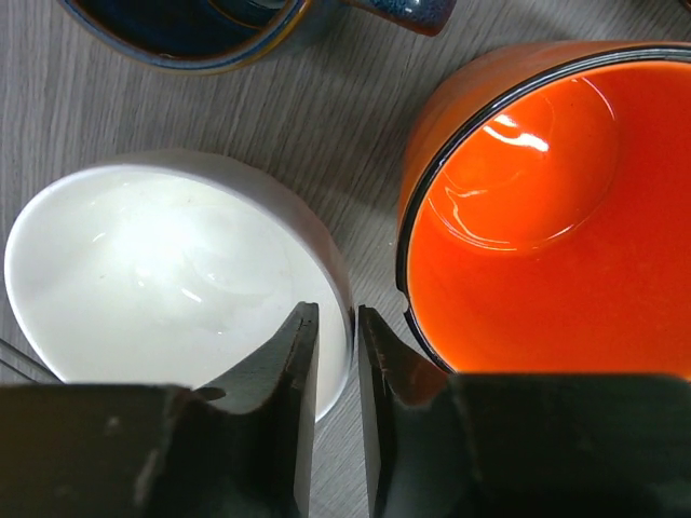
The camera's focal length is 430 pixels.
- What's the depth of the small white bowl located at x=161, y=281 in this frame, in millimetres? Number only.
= 185
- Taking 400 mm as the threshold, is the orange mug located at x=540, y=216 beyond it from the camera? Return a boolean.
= false
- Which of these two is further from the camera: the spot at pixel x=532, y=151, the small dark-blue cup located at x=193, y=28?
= spot at pixel x=532, y=151
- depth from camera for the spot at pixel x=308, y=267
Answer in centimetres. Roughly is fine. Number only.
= 18
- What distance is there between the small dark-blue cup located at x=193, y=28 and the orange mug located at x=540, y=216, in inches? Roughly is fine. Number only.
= 5
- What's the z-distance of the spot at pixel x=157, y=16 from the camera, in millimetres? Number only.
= 100
